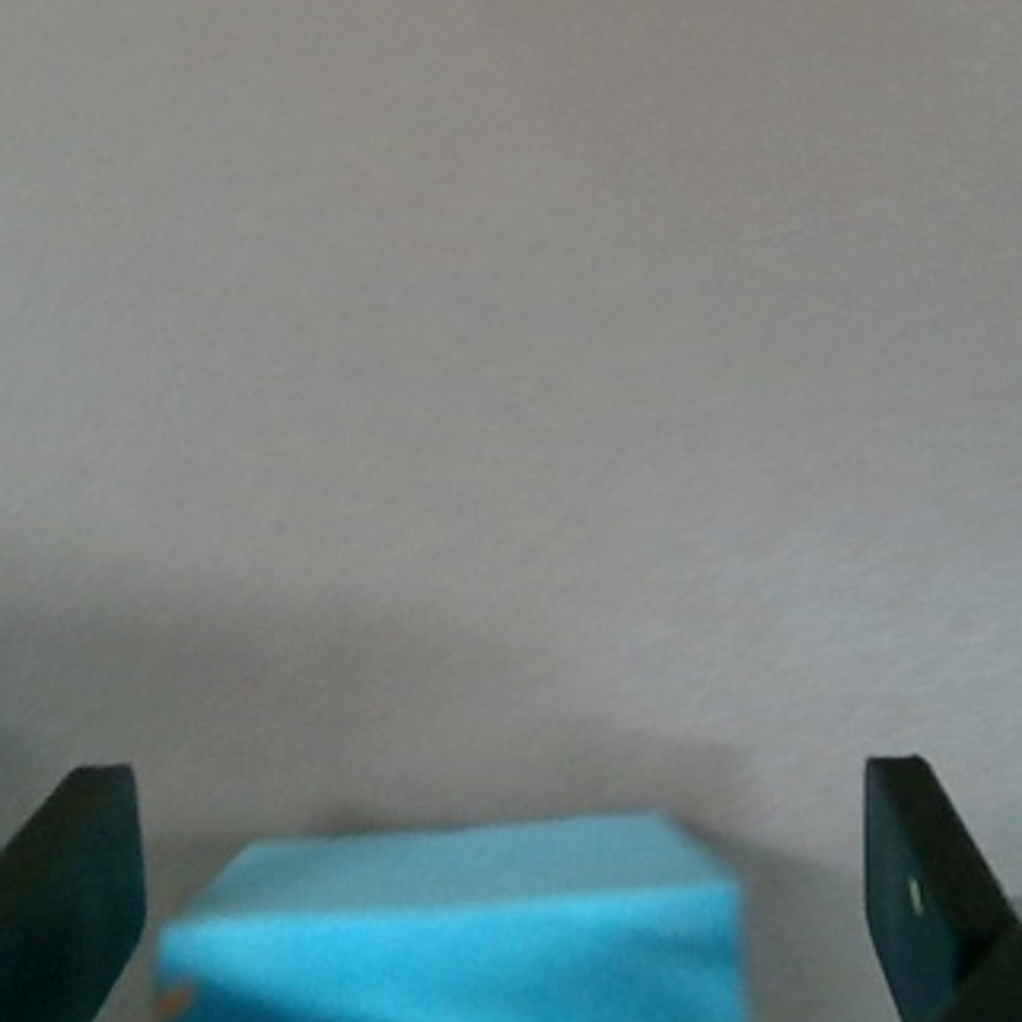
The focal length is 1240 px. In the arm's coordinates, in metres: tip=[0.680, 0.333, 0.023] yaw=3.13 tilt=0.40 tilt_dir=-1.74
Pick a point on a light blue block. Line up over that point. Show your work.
Light blue block: at (526, 953)
Spot straight below the gripper: (504, 767)
Offset right in the image ≈ 0.002 m
Offset up in the image ≈ -0.016 m
Image right, in the arm's axes = (cos(yaw), sin(yaw)) = (cos(3.13), sin(3.13)) = (-1.000, 0.012)
Image up, in the arm's axes = (-sin(yaw), cos(yaw)) = (-0.012, -1.000)
Move = offset right * image right + offset up * image up = 0.002 * (-1.000, 0.012) + (-0.016) * (-0.012, -1.000) = (-0.002, 0.016) m
New position = tip + move = (0.680, 0.333) + (-0.002, 0.016) = (0.678, 0.349) m
Distance to move = sqrt((-0.002)^2 + 0.016^2) = 0.016 m
Already lined up (within 0.02 m)? 0.016 < 0.02, so yes
